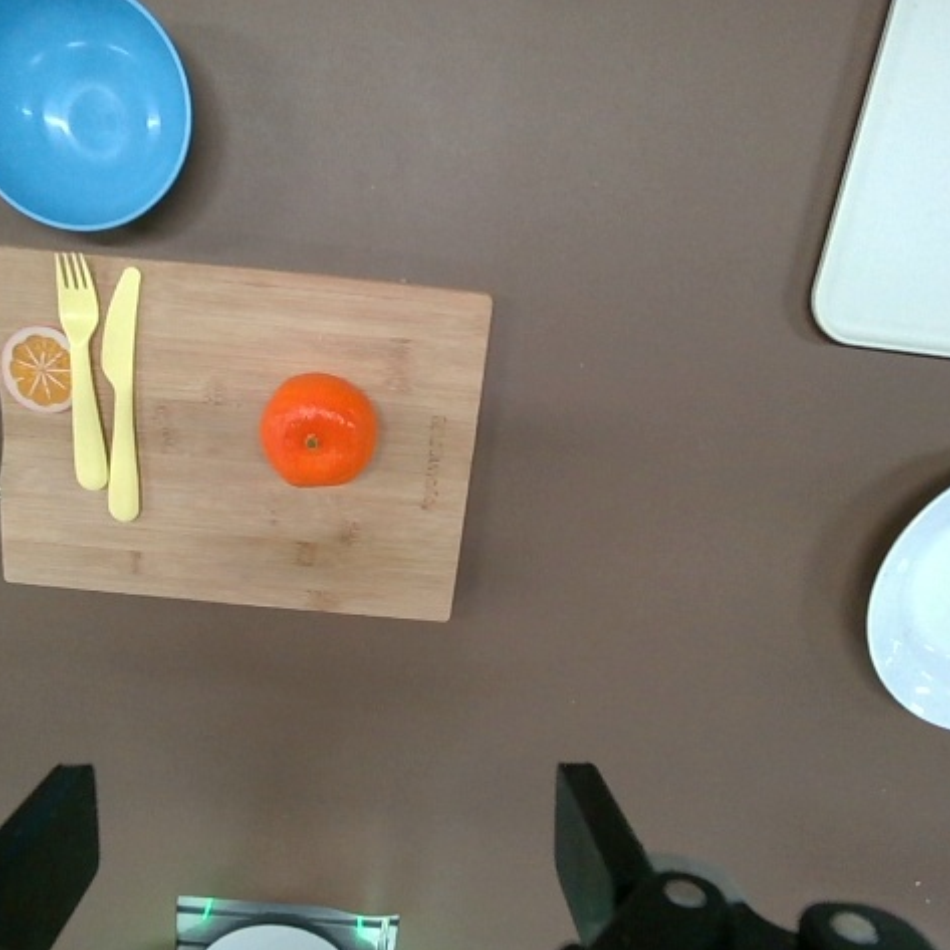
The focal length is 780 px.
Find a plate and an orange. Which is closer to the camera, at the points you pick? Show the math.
Plate: at (940, 613), depth ≈ 58.6 cm
Orange: at (316, 422), depth ≈ 47.9 cm
Compare the depths: 47.9 < 58.6
Closer to the camera: orange
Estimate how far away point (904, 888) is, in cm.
66.6
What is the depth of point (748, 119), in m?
0.492
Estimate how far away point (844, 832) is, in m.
0.649
